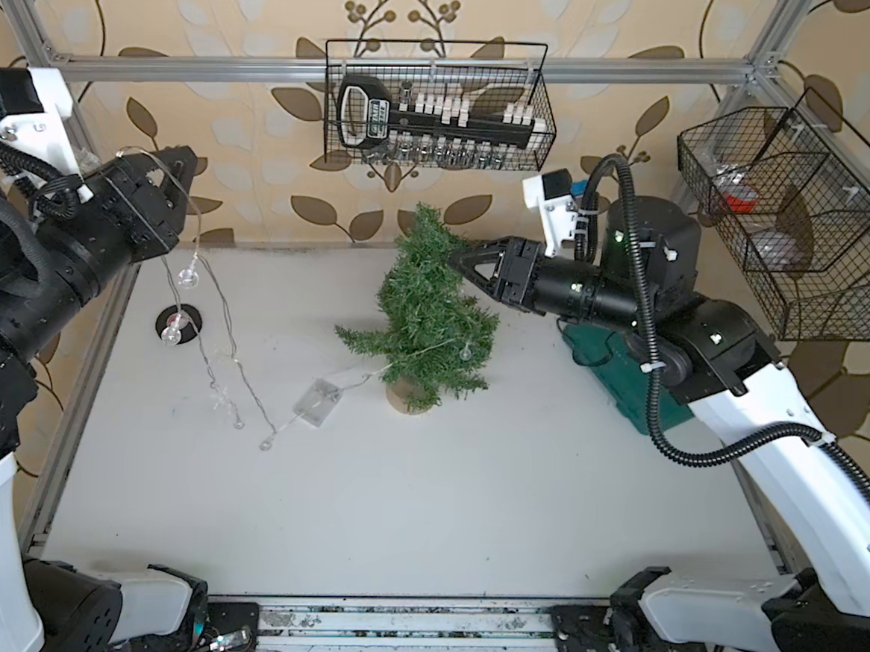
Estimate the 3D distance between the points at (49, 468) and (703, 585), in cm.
98.2
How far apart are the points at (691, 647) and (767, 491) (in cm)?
45.7
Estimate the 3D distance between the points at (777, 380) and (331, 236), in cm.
92.6
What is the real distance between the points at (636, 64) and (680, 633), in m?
0.842
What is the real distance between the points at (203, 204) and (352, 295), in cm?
48.2
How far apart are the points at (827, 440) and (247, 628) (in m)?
0.695
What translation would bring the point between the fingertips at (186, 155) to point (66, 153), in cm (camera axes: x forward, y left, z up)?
-9.1, 5.1, -2.3
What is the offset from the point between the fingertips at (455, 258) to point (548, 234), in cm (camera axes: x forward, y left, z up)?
-7.2, -7.9, 1.8
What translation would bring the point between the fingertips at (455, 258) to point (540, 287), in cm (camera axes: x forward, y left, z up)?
-7.9, -6.9, -3.5
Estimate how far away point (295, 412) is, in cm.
97.2
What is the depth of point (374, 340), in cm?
80.8
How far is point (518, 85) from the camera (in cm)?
94.4
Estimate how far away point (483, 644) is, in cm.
74.6
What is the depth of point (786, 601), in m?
0.468
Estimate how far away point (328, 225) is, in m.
1.226
